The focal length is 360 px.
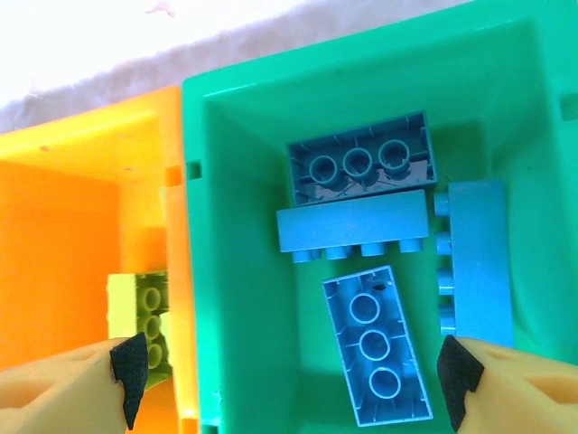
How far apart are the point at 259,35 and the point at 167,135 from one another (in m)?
0.113

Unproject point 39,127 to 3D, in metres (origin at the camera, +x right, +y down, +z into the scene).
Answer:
(-0.112, -0.042, 0.158)

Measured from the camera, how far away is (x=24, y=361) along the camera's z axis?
0.173 meters

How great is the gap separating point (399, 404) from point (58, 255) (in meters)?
0.189

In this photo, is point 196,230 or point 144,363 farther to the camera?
point 196,230

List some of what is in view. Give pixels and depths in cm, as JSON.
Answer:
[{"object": "green container", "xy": [235, 270], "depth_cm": 13.2}]

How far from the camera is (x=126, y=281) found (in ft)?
0.622

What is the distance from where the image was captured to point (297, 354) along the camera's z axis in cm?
18.2

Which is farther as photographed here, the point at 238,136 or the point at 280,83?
the point at 238,136

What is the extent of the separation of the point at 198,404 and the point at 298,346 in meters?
0.073

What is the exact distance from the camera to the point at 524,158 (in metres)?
0.112

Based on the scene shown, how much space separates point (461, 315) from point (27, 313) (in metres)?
0.201

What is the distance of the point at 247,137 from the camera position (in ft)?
0.499

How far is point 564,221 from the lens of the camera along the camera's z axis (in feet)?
0.289

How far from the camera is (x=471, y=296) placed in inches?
5.23

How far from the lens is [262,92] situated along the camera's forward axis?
0.124 meters

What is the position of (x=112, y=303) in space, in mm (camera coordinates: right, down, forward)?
(-96, 45, 192)

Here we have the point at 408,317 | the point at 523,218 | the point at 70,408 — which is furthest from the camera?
the point at 408,317
